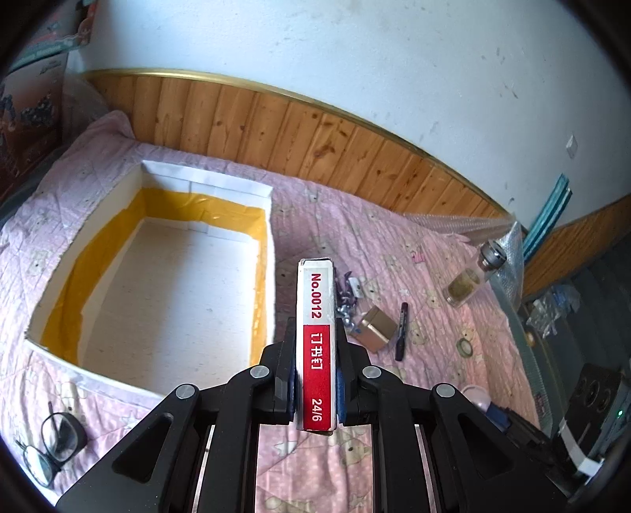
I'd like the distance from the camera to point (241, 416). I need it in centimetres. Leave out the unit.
6
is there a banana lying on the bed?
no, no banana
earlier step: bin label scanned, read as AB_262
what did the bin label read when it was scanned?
AB_262
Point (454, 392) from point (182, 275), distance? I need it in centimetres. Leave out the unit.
36
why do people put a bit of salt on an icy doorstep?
Salt lowers the freezing point of water, so the ice melts.
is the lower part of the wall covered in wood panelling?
yes, it is
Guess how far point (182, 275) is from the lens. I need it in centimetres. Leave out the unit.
33
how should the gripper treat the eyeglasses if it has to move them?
grip lightly, avoid the lenses
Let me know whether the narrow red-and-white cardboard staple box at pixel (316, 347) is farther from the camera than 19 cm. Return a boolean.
False
